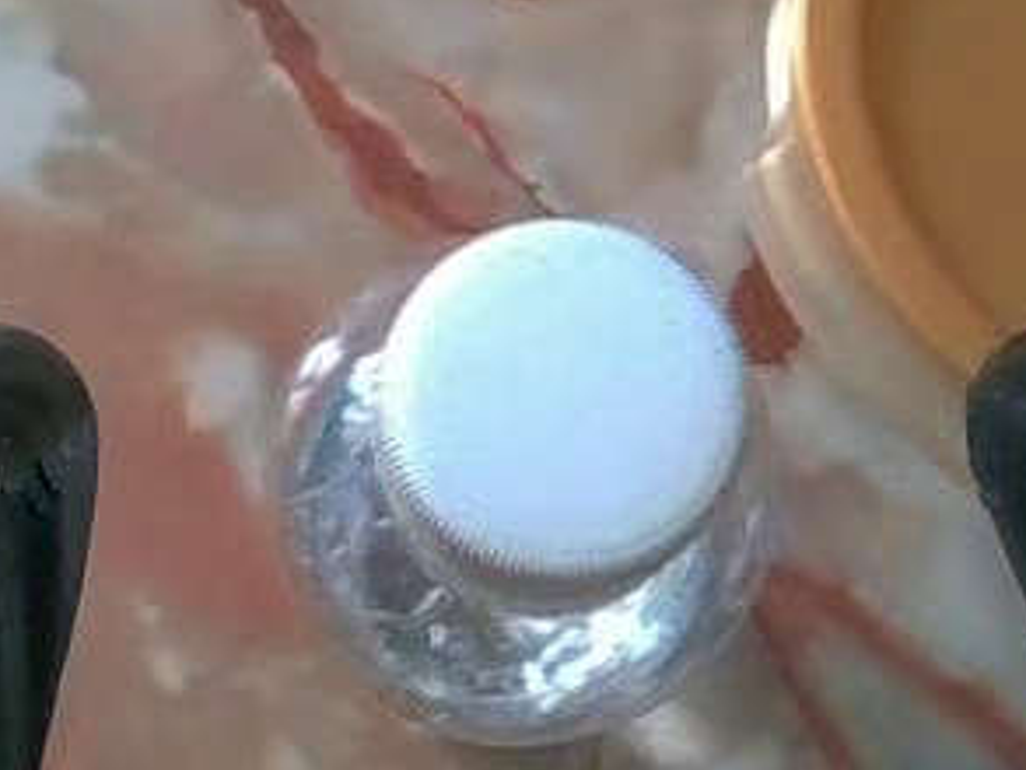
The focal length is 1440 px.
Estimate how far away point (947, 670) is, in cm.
23.3
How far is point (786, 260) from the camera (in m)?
0.213
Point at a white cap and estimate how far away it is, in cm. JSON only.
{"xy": [562, 376], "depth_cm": 10.6}
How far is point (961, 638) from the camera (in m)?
0.234
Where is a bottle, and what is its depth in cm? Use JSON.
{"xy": [516, 449], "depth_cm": 10.4}
